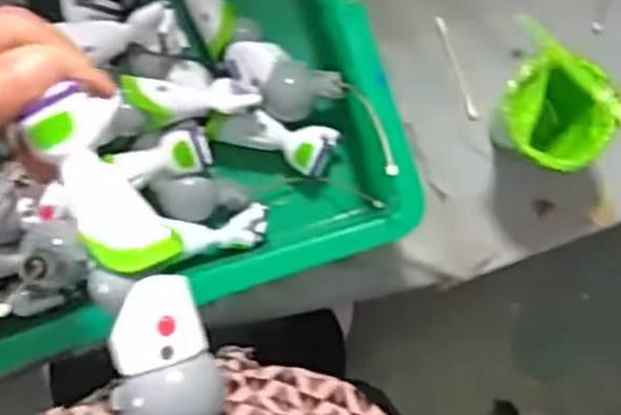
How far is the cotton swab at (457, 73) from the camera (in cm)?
57.0
